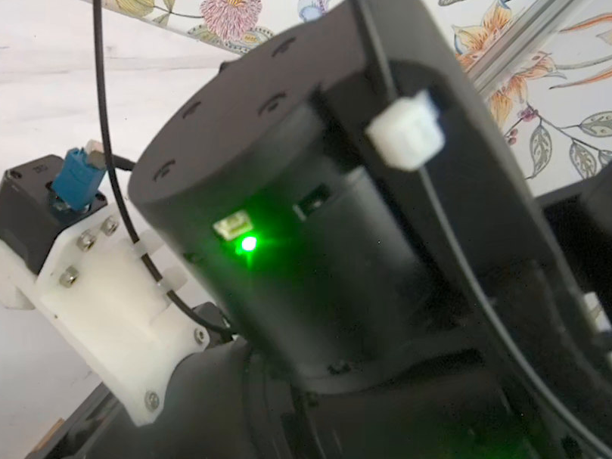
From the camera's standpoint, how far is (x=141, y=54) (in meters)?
0.536

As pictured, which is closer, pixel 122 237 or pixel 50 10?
pixel 122 237

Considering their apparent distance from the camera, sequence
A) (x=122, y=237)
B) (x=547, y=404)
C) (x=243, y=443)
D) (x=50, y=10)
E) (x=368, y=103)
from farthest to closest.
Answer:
(x=50, y=10) → (x=122, y=237) → (x=243, y=443) → (x=547, y=404) → (x=368, y=103)

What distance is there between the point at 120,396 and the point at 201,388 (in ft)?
0.092

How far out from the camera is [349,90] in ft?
0.306

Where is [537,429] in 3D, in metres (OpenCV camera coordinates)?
(0.046, 0.040, 0.128)

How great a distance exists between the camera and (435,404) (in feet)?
0.441

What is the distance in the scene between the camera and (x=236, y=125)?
106 mm

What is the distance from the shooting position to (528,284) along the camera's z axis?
11.1cm

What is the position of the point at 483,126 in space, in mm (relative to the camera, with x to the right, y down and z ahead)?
(28, -16, 97)

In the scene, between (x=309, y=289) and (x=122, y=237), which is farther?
(x=122, y=237)

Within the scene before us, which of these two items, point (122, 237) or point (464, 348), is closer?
point (464, 348)

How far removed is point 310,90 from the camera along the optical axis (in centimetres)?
9.7

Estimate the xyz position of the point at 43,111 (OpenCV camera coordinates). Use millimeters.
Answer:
(-221, -94, 390)

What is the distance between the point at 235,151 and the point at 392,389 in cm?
7.3

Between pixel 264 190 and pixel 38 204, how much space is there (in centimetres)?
10.9

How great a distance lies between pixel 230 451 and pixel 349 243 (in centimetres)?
8.6

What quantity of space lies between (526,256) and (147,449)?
12.3cm

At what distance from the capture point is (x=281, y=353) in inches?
4.59

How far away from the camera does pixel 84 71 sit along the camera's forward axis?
0.457 metres

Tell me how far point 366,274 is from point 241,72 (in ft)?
0.188

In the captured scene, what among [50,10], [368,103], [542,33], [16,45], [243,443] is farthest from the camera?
[542,33]

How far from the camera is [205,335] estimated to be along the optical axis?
0.198 metres
